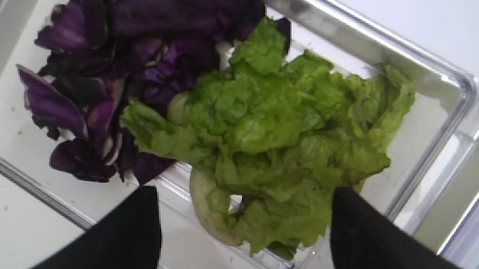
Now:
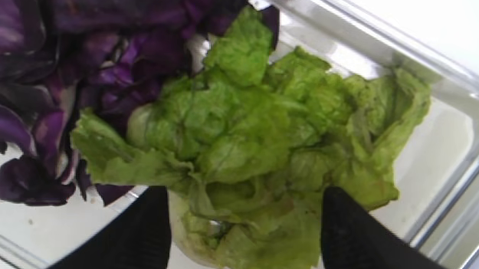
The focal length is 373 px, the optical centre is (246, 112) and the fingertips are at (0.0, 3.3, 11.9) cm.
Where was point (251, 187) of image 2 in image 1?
[268, 161]
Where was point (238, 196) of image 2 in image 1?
[258, 169]
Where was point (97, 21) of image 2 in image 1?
[148, 25]
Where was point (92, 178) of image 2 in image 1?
[139, 147]
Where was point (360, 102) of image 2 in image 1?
[358, 96]
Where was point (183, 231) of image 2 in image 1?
[207, 209]
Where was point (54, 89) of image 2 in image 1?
[109, 80]
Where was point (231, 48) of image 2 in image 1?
[252, 50]
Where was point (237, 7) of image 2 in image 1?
[257, 18]
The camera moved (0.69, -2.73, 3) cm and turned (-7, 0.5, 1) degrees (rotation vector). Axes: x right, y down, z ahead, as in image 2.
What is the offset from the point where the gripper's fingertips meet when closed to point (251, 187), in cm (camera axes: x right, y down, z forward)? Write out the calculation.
In image 1: (268, 161)
Lens distortion: small
Without the rotation = (268, 161) rotated by (7, -0.5, -1) degrees = (265, 115)
Disparity in y = 115 - 187 = -72 px
Pixels from centre = 115 - 112 = 3 px
Depth = (focal length × move down - pixels from centre × move ahead) / disparity = (373 × (-2.73) - 3 × 3) / (-72) = (-1018.29 - 9) / (-72) = -1027.29 / (-72) = 14.3 cm
Right of the camera = (x - centre x) × depth / focal length = (251 - 246) × 14.3 / 373 = 0.2 cm
Down from the camera = (y - centre y) × depth / focal length = (187 - 112) × 14.3 / 373 = 2.9 cm
From the fingertips = (right, down, depth) - fingertips = (0.2, 2.9, 14.3) - (0.0, 3.3, 11.9) = (0.2, -0.4, 2.4) cm
Between the fingers? no
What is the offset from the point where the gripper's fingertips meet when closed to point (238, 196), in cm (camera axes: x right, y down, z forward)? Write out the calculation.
In image 1: (258, 169)
Lens distortion: small
Without the rotation = (258, 169) rotated by (7, -0.5, -1) degrees = (255, 123)
Disparity in y = 123 - 196 = -73 px
Pixels from centre = 123 - 112 = 11 px
Depth = (focal length × move down - pixels from centre × move ahead) / disparity = (373 × (-2.73) - 11 × 3) / (-73) = (-1018.29 - 33) / (-73) = -1051.29 / (-73) = 14.4 cm
Right of the camera = (x - centre x) × depth / focal length = (238 - 246) × 14.4 / 373 = -0.3 cm
Down from the camera = (y - centre y) × depth / focal length = (196 - 112) × 14.4 / 373 = 3.2 cm
From the fingertips = (right, down, depth) - fingertips = (-0.3, 3.2, 14.4) - (0.0, 3.3, 11.9) = (-0.3, -0.1, 2.5) cm
Between the fingers? no
